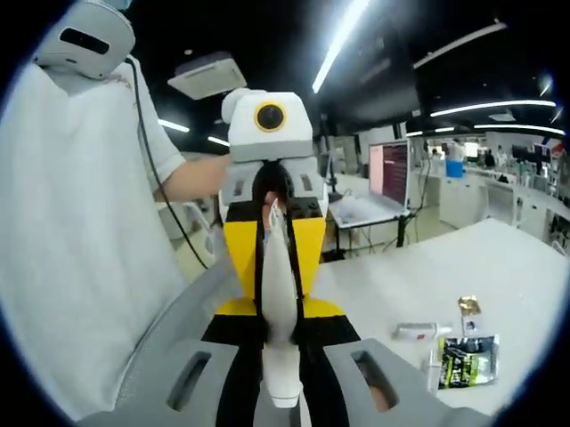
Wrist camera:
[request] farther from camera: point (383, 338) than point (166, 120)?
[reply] no
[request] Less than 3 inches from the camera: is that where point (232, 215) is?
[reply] no
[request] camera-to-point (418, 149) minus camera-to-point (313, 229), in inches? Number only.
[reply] 159.0
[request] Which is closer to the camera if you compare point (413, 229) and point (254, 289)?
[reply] point (254, 289)
